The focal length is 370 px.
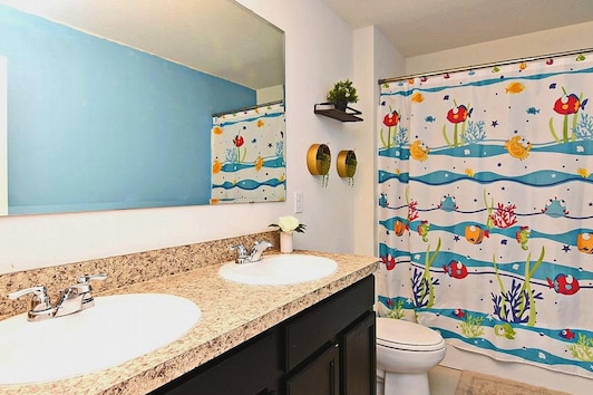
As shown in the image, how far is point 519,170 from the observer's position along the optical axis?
2.28 metres

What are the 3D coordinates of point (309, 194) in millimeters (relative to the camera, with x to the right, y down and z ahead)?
(69, -16, 2114)

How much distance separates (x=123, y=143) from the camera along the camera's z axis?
45.3 inches

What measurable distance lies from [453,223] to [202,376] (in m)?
2.10

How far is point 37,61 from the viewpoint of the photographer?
94 centimetres

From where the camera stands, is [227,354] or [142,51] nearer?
[227,354]

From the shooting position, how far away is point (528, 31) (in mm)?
2800

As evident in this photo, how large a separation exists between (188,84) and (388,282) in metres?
1.96

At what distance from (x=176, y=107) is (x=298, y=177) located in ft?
2.77

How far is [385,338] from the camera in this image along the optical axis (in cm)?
198

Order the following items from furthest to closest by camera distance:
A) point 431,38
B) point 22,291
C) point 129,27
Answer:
point 431,38
point 129,27
point 22,291

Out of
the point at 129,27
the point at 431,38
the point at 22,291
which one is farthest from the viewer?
the point at 431,38

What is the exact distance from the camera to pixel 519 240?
7.53ft

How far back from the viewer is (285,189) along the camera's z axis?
1.91 meters

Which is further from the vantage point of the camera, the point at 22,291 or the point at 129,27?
the point at 129,27

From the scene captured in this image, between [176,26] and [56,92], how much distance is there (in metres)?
0.57

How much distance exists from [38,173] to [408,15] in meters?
2.36

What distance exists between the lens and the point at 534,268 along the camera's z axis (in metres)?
2.27

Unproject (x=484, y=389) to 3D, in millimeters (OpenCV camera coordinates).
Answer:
(1113, 1146, 2245)

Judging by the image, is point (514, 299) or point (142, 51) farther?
point (514, 299)

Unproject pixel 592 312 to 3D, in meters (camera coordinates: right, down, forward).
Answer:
(1.65, 0.65, 2.15)

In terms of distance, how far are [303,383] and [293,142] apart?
1223 mm

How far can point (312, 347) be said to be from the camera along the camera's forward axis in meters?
1.14
